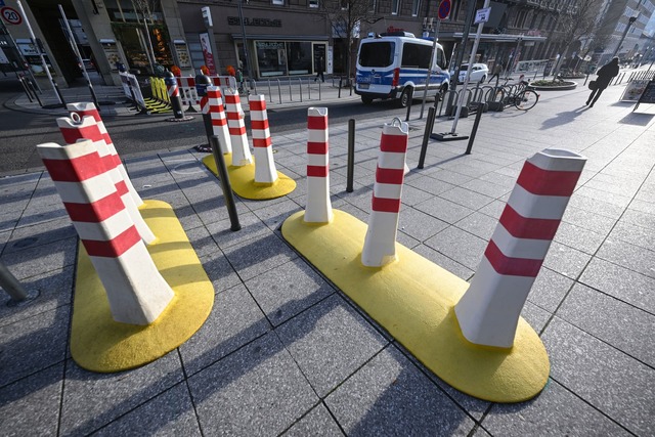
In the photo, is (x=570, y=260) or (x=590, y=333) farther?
(x=570, y=260)

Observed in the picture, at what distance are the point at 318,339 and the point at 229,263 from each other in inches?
54.0

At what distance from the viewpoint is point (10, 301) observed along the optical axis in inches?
96.4

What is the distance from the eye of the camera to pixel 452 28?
32.1 m

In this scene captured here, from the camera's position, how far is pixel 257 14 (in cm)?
2172

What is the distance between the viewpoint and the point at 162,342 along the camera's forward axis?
6.72 feet

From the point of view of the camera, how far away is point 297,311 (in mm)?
2344

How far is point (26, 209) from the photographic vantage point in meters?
4.05

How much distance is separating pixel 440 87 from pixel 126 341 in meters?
16.5

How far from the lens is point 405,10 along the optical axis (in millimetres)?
28719

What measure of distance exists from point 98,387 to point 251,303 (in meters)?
1.11

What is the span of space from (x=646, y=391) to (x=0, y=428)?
4041 millimetres

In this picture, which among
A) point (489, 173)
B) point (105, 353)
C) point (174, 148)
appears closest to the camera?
point (105, 353)

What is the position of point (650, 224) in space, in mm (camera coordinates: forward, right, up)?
(3650, 4373, -83)

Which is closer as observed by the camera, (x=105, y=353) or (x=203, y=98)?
(x=105, y=353)

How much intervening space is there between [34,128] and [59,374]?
11430mm

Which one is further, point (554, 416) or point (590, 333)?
point (590, 333)

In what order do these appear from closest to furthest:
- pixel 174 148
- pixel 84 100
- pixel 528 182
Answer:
pixel 528 182 → pixel 174 148 → pixel 84 100

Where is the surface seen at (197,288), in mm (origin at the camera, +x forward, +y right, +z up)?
(2547, -1233, -658)

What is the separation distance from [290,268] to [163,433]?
1.57 metres

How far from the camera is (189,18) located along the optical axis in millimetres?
20109

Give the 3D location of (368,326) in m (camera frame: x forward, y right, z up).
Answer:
(2.21, 0.34, -0.89)

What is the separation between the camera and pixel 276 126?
959 centimetres
